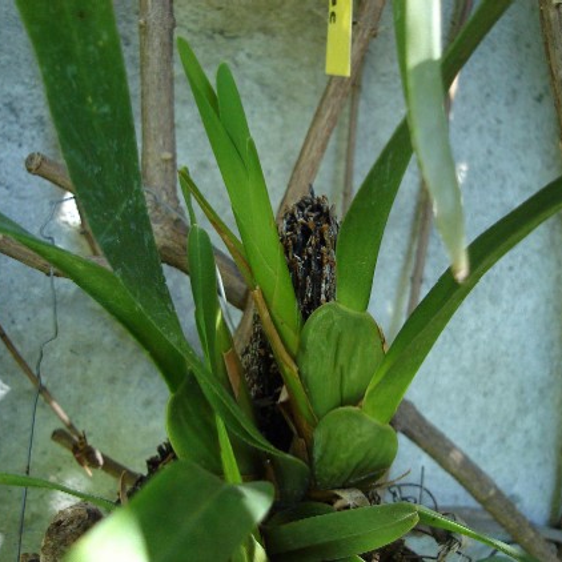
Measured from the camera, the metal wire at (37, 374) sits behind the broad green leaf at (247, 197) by 13.1 centimeters.
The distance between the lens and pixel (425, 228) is 72.4 centimeters.
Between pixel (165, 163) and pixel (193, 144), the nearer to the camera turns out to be pixel (165, 163).
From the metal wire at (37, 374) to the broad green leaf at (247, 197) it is 18.4 centimeters.
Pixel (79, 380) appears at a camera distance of 64.4 centimeters.
